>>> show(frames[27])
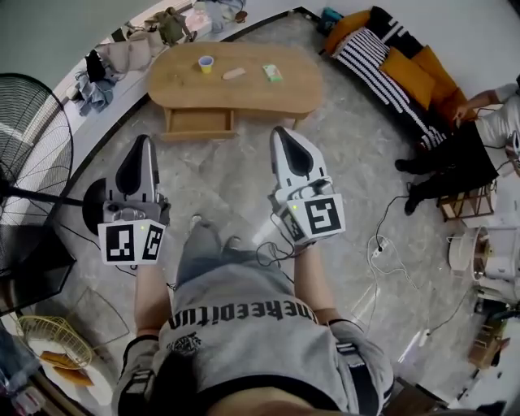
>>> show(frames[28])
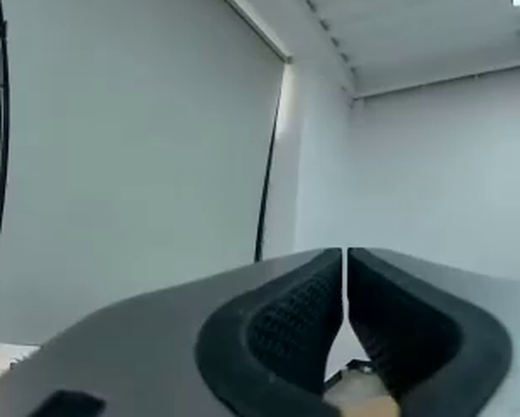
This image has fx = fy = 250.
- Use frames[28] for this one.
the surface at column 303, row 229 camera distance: 1.7 metres
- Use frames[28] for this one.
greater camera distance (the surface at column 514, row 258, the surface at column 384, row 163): the surface at column 384, row 163
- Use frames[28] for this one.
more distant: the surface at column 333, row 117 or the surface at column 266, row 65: the surface at column 333, row 117
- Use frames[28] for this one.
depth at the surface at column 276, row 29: 1.6 metres
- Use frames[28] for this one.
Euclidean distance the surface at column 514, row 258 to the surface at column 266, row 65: 2.5 metres
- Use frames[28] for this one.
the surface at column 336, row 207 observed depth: 2.1 metres
